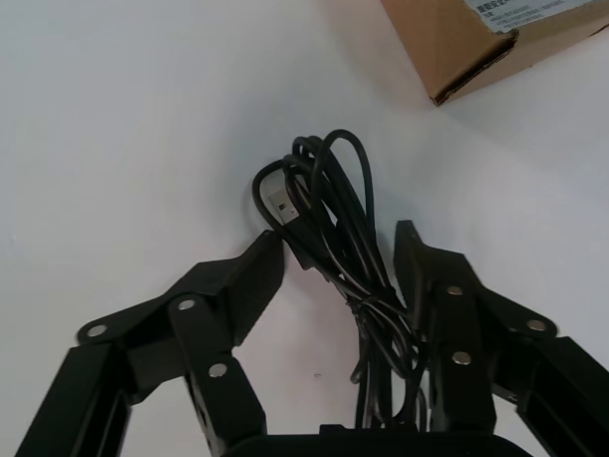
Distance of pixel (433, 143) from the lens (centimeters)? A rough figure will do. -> about 18 centimeters
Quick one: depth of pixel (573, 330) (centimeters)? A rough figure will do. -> about 18 centimeters
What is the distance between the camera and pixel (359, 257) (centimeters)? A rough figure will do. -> about 15 centimeters
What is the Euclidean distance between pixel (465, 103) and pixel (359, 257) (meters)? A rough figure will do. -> about 0.09 meters
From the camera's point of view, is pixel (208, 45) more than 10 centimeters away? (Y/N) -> Y
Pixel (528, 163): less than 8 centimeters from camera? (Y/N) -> N
